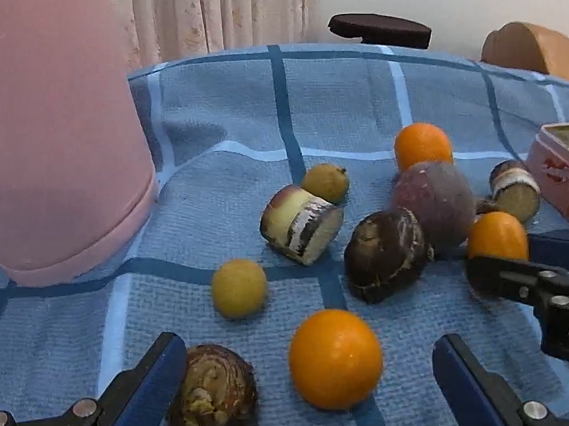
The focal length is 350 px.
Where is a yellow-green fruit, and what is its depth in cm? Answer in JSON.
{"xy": [240, 282], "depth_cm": 14.6}
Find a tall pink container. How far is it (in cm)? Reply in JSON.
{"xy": [65, 197], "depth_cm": 14.6}
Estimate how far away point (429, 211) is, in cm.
16.0
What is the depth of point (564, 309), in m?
0.086
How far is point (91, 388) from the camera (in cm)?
11.7
